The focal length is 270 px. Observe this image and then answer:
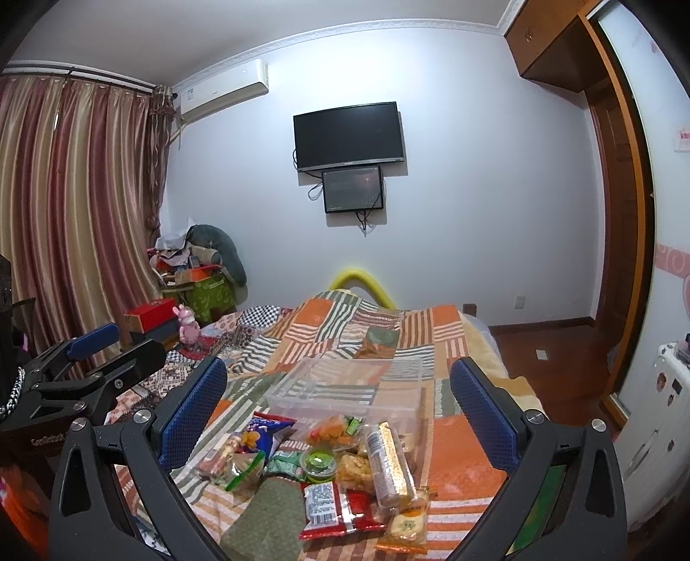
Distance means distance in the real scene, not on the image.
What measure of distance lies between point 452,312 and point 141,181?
242.3 centimetres

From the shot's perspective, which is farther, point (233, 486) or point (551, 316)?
point (551, 316)

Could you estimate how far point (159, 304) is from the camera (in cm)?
114.0

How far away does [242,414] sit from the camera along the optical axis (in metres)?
0.481

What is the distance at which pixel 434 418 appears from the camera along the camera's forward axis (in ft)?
1.294

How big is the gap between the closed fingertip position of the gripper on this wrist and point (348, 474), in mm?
217

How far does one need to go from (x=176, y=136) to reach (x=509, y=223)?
9.500ft

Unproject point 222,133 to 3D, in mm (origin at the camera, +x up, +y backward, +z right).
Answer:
(1255, -1787, -942)

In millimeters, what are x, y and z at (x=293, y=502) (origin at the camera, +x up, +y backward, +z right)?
(-276, -254, -56)

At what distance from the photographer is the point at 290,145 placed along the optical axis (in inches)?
67.65

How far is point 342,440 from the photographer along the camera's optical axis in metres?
0.314

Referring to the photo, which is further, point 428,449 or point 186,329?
point 186,329

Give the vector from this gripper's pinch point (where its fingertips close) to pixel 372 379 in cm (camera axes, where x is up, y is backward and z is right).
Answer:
(-17.0, -43.8, 7.7)

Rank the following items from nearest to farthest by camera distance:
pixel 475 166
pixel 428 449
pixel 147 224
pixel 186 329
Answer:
1. pixel 428 449
2. pixel 186 329
3. pixel 475 166
4. pixel 147 224

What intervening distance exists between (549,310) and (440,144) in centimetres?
152.9

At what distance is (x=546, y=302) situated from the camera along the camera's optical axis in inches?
63.83

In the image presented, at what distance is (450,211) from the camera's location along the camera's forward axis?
1.626 metres

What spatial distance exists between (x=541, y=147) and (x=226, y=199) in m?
2.486

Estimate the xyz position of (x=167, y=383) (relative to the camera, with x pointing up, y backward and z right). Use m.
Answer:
(-0.361, -0.803, -0.632)

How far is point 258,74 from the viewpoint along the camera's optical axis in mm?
1468

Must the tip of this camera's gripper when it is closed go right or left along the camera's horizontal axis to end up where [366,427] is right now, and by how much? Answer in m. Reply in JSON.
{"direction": "right", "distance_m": 0.040}

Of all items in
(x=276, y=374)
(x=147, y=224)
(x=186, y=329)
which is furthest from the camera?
(x=147, y=224)

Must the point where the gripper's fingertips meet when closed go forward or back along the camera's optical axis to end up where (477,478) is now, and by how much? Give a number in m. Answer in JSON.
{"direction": "forward", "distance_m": 0.111}

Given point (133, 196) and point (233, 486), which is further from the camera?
point (133, 196)

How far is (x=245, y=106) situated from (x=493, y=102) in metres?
1.894

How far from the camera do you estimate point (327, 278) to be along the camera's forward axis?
193.1 cm

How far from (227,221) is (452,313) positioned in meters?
1.789
